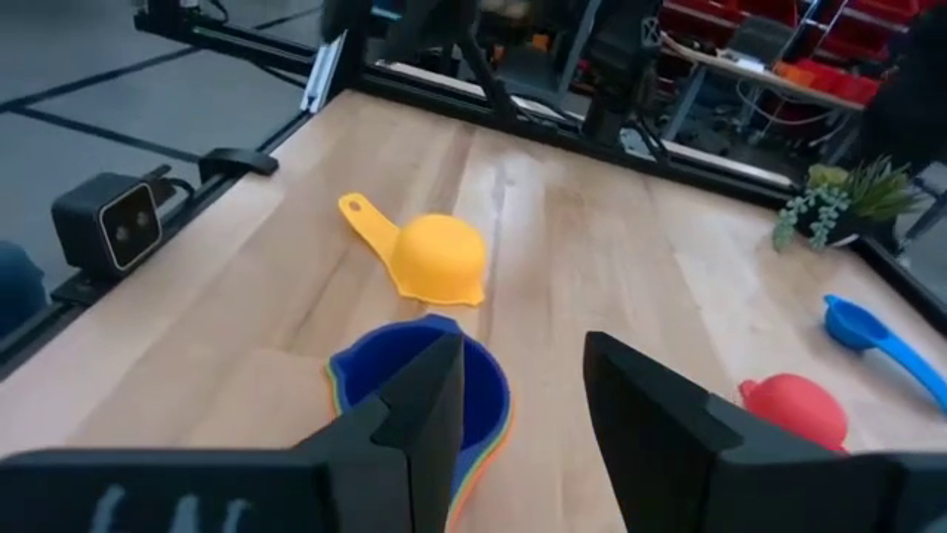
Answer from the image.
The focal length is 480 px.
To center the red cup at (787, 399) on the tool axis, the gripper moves 0.197 m to the right and 0.136 m down.
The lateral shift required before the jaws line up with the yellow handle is 0.094 m to the left.
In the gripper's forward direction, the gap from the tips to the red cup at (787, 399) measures 0.170 m.
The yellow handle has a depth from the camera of 0.389 m.
